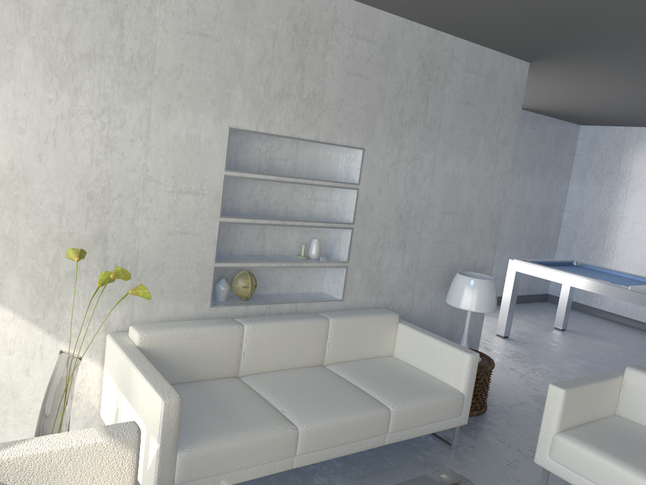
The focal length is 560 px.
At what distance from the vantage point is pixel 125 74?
103 inches

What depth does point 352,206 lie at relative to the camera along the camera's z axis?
357 centimetres

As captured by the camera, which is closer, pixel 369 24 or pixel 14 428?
pixel 14 428

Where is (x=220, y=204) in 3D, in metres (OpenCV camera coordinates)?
(-0.55, -0.21, 3.01)

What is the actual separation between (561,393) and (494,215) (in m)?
1.83

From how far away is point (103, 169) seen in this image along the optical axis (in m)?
2.63

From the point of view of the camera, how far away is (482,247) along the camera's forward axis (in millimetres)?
4368

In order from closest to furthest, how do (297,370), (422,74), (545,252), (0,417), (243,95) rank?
(0,417) → (243,95) → (297,370) → (422,74) → (545,252)

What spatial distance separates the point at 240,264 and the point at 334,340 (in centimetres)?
73

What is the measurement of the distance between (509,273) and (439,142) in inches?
94.7

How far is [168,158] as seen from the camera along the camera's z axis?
9.19ft

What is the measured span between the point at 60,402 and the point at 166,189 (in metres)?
1.11

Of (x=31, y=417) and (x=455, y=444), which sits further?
(x=455, y=444)

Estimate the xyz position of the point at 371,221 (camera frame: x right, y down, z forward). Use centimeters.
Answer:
(32, -13, 366)

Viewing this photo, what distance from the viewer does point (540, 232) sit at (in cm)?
762

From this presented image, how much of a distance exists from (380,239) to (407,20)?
1.40 meters

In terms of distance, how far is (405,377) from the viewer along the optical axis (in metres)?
3.27

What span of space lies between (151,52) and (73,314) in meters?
1.30

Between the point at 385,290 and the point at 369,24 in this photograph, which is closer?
the point at 369,24

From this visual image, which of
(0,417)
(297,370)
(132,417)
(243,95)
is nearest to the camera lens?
(132,417)

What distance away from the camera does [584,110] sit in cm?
627

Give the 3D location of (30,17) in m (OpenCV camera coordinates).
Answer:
(-1.23, -0.94, 2.35)

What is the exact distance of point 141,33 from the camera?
2.61m
